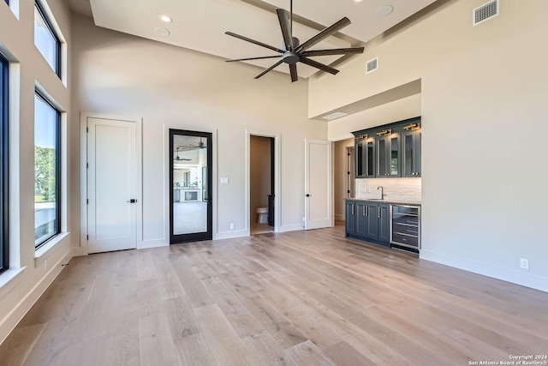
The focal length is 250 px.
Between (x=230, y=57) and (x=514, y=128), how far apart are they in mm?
4876

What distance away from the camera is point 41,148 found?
3303 millimetres

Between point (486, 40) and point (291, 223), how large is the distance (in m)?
5.08

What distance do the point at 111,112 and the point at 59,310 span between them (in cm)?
348

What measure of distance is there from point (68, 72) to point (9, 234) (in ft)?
10.1

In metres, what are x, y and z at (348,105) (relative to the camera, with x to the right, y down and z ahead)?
(1.67, -1.76, 5.71)

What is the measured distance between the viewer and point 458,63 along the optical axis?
377 cm

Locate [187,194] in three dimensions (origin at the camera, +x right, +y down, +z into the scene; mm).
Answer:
(-1865, 239, 5418)

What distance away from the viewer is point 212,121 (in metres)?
5.65

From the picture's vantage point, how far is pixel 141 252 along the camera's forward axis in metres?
4.69

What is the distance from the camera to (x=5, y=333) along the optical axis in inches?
83.3

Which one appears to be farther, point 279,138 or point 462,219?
point 279,138

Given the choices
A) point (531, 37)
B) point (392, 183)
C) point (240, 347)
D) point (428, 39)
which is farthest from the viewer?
point (392, 183)

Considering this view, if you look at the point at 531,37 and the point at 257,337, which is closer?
the point at 257,337

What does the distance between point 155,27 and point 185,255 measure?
12.9ft

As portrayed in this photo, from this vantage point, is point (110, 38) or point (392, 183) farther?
point (392, 183)

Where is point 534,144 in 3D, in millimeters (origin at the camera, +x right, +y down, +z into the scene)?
(3164, -468, 3064)

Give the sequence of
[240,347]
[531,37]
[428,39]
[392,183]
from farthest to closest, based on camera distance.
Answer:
1. [392,183]
2. [428,39]
3. [531,37]
4. [240,347]

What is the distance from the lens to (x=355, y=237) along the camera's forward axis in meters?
5.84

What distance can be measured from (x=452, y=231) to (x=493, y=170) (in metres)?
1.05

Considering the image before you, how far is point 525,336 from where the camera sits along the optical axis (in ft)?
6.93

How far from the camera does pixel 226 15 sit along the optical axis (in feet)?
13.0

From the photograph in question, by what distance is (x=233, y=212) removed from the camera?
5.91m
